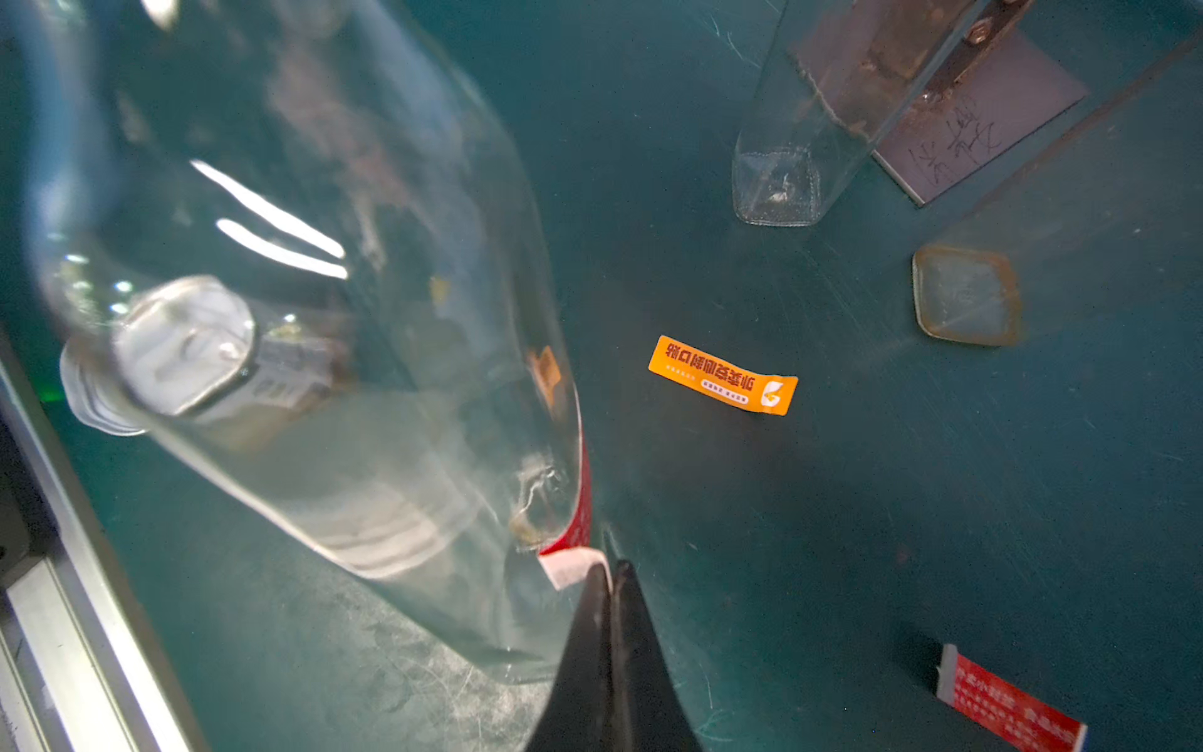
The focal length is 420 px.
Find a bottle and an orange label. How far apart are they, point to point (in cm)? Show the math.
Bottle: pixel (854, 53), depth ~ 16.8 cm
Orange label: pixel (758, 393), depth ~ 23.2 cm
Offset across the image ~ 13.2 cm
Depth offset = 23.2 - 16.8 = 6.4 cm
Straight-line distance = sqrt(offset across the image**2 + depth offset**2) = sqrt(13.2**2 + 6.4**2) = 14.7 cm
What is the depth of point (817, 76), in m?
0.181
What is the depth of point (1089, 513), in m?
0.213
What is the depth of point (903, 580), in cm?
20.8
